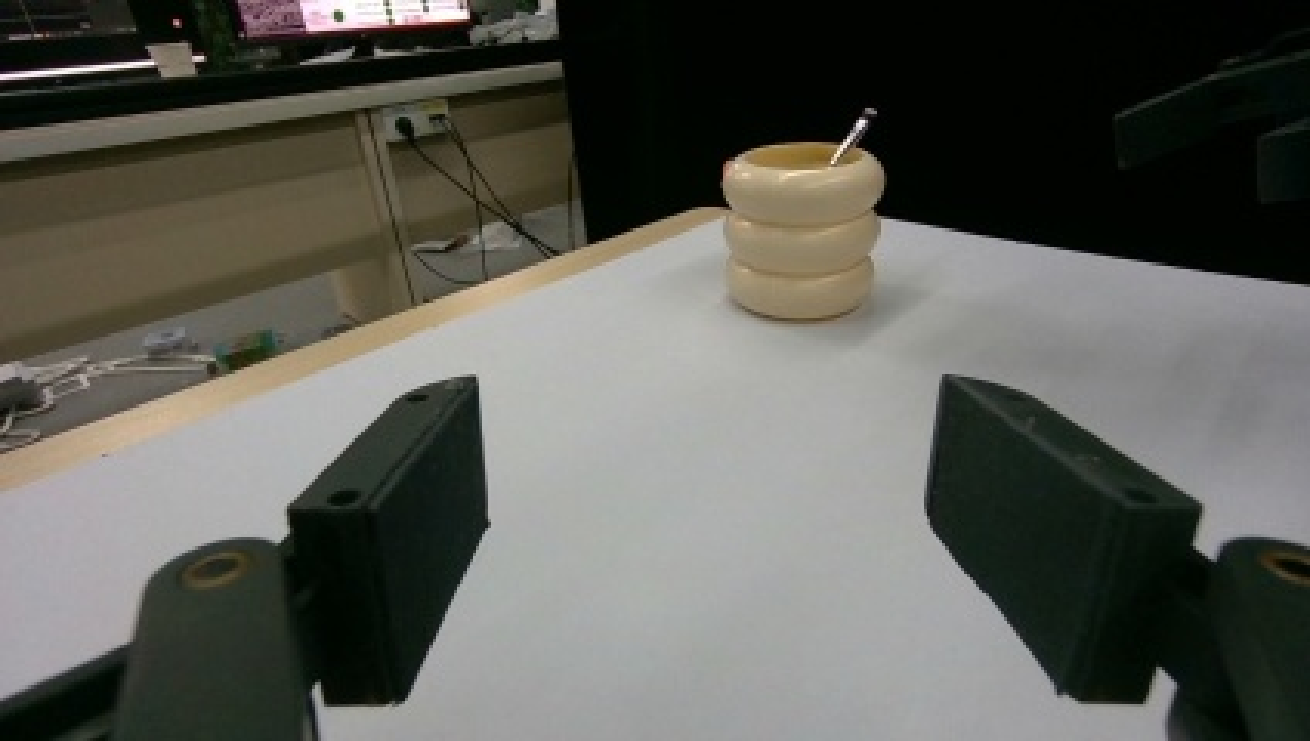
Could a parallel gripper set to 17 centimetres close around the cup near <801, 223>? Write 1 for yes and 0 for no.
1

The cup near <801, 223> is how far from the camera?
Roughly 41.0 centimetres.

